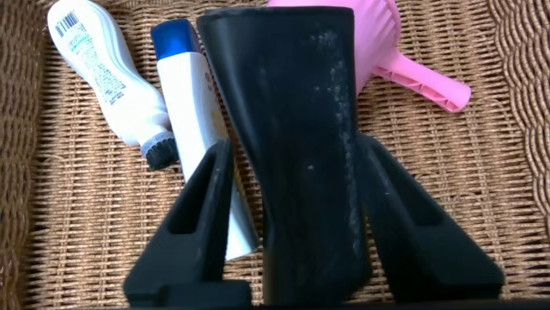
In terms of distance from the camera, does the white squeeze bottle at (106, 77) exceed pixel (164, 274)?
yep
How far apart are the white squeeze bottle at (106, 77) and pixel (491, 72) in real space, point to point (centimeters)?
Roughly 29.6 cm.
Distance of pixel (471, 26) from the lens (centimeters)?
It's 23.0 cm away.
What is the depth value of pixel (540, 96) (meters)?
About 0.194 m from the camera.
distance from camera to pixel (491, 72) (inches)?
About 8.7 in from the camera.
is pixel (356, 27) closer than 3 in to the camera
nope
